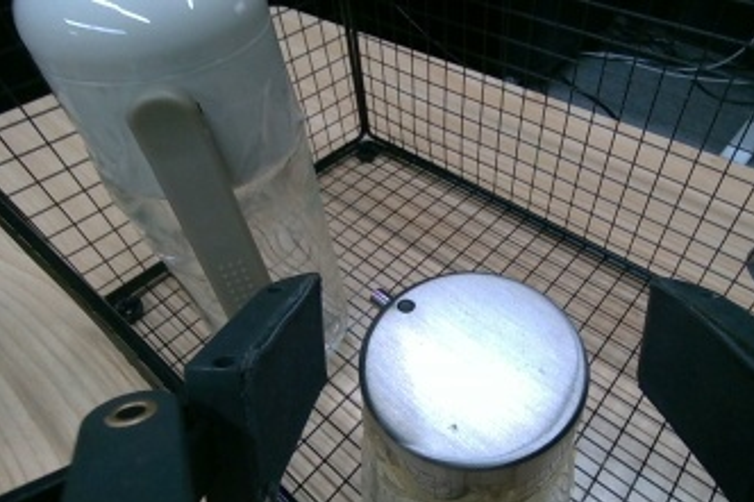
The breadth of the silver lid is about 4.8 cm.
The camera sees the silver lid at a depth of 10.8 cm.
